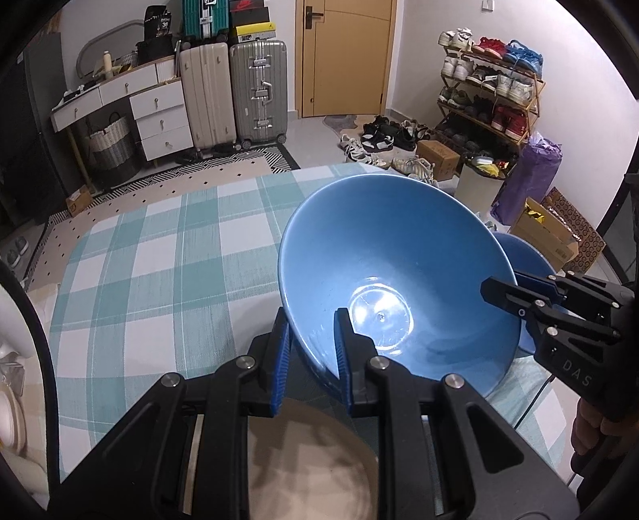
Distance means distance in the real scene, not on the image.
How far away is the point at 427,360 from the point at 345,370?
0.12 metres

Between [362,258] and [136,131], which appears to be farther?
[136,131]

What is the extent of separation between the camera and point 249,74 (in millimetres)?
1355

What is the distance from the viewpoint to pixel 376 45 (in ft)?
6.19

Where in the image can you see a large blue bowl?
[401,247]

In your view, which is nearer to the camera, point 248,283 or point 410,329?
point 410,329

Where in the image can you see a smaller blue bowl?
(522, 255)

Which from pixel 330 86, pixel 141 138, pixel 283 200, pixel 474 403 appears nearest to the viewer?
pixel 474 403

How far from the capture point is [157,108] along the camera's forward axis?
1.25 m

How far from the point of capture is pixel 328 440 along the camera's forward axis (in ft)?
0.71

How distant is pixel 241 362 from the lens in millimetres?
77

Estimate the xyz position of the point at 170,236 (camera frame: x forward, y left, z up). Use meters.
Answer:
(0.421, 0.294, 0.044)

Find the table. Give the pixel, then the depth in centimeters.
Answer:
(159,258), 38.4 centimeters

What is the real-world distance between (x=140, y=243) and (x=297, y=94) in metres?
2.48

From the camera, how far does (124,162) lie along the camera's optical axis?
4.711 ft

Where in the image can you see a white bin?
(476, 187)

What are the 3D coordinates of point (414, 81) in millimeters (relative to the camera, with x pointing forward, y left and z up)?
(2054, -1082, 1977)

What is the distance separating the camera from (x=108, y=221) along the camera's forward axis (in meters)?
0.45

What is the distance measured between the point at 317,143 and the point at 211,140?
0.90 meters

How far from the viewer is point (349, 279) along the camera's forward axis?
0.666 feet

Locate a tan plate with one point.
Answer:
(312, 460)

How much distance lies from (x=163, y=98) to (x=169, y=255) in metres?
1.65
